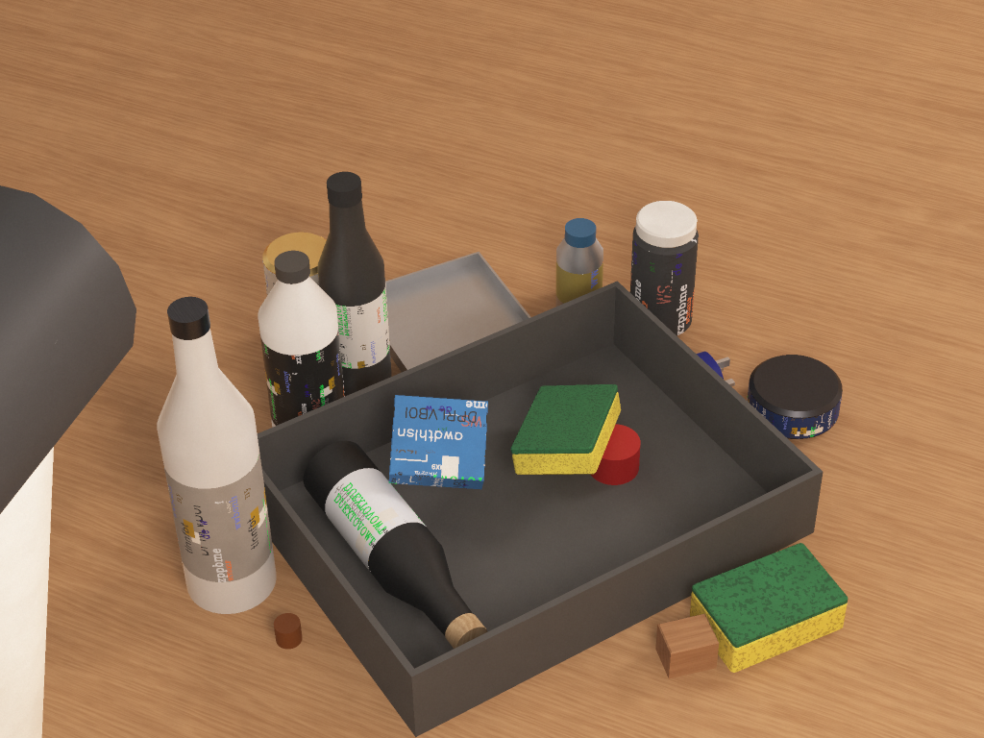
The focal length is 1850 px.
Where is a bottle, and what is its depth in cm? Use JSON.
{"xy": [578, 261], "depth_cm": 177.1}
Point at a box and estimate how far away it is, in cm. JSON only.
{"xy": [438, 442], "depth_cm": 156.6}
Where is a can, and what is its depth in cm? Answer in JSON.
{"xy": [796, 395], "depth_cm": 168.0}
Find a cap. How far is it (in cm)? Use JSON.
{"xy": [287, 630], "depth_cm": 150.3}
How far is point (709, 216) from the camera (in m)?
1.935
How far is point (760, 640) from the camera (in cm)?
147.6
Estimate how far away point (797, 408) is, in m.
1.667
